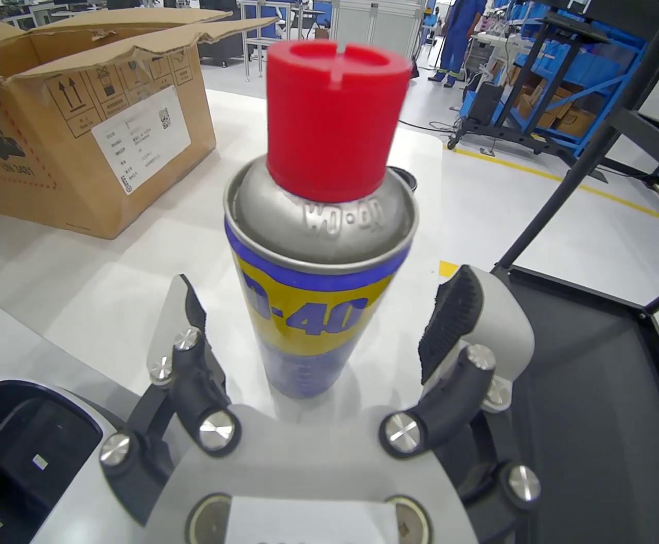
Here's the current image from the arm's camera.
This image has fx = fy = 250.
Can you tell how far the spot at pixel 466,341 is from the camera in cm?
7.5 centimeters
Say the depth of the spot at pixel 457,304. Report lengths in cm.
8.6 centimeters
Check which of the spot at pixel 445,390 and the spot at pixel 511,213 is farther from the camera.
The spot at pixel 511,213
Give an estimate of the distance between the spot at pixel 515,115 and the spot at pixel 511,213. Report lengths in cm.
146.2 centimeters
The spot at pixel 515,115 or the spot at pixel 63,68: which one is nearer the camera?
The spot at pixel 63,68
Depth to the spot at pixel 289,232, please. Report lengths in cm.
6.9 centimeters
